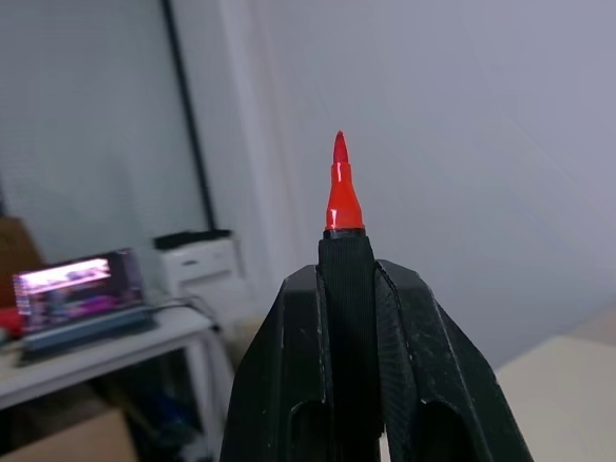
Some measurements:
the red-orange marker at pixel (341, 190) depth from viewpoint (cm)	10
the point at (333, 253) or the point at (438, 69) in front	point at (333, 253)
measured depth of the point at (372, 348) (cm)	8
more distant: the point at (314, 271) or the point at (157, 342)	point at (157, 342)
